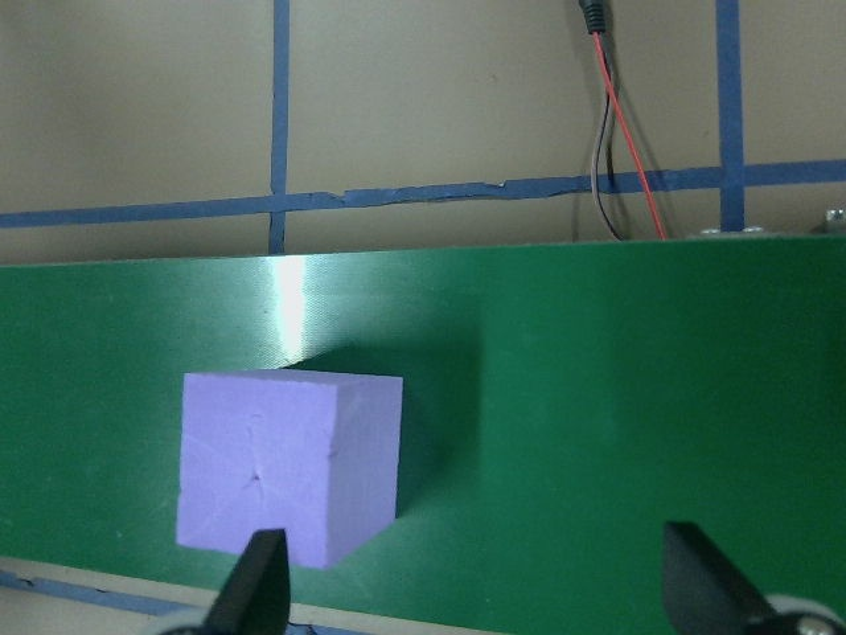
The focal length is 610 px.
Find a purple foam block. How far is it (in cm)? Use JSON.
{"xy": [292, 450], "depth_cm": 19.9}
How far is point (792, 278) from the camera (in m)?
0.212
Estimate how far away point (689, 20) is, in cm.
29.3
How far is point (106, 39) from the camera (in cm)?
39.9
